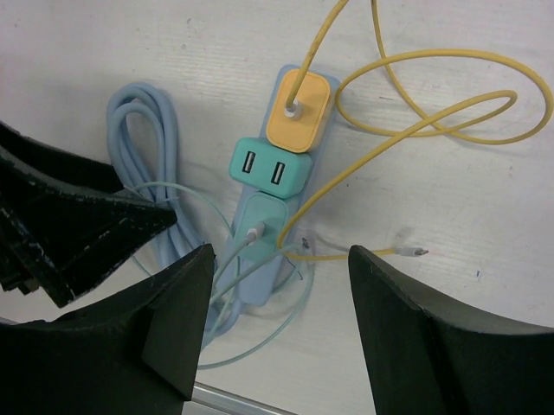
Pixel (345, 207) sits 10.1 in from the camera.
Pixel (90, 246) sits 7.6 in from the camera.
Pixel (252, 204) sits 7.8 in from the camera.
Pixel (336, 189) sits 10.1 in from the camera.
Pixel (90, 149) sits 11.7 in from the camera.
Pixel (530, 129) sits 8.7 in from the camera.
